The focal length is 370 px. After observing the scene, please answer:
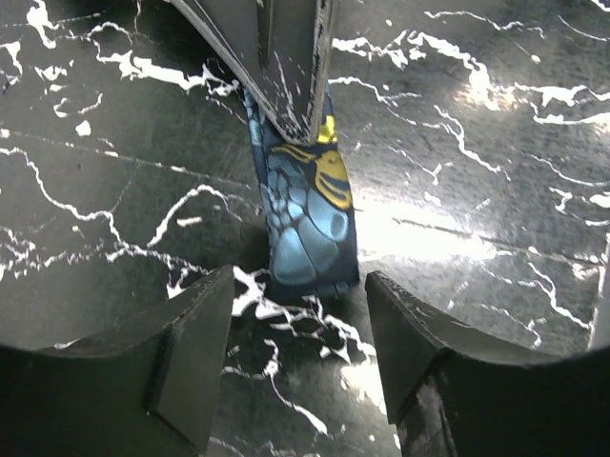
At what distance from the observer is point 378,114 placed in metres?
0.176

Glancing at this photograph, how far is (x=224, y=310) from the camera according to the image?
13.0 centimetres

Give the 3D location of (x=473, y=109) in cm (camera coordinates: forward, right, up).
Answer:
(17.8, 8.1, 5.9)

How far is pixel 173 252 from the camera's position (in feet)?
0.560

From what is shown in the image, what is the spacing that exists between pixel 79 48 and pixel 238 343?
0.156 m

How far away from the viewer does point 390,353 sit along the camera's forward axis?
0.376 feet

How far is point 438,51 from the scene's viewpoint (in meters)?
0.178

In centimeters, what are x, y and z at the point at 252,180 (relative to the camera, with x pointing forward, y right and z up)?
(17.3, -2.5, 2.4)

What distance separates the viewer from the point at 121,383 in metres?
0.061

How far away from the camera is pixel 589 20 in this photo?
0.596ft

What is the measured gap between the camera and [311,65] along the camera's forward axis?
0.456 ft

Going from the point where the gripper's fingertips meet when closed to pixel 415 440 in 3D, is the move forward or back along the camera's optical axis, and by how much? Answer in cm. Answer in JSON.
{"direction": "back", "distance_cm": 6.1}

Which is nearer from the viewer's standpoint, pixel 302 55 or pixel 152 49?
pixel 302 55

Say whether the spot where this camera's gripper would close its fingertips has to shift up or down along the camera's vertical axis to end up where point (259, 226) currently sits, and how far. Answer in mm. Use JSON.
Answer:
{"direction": "up", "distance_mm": 22}

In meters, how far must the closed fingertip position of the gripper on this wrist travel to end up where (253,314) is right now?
0.037

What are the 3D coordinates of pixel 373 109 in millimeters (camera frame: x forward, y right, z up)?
(176, 32, 58)

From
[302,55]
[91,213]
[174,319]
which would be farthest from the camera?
[91,213]

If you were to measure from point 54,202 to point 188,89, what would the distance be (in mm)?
80

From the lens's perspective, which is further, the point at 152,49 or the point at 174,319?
the point at 152,49

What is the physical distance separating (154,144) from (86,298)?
3.05 inches

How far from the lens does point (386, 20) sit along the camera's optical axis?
17.7cm

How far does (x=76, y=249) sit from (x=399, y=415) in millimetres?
153

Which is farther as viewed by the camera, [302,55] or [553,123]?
[553,123]

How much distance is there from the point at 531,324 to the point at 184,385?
162mm

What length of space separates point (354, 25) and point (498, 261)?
0.435 ft

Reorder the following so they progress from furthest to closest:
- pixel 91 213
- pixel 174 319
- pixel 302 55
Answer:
pixel 91 213
pixel 302 55
pixel 174 319

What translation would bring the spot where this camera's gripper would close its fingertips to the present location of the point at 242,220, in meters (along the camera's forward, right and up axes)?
(0.023, -0.028, 0.025)
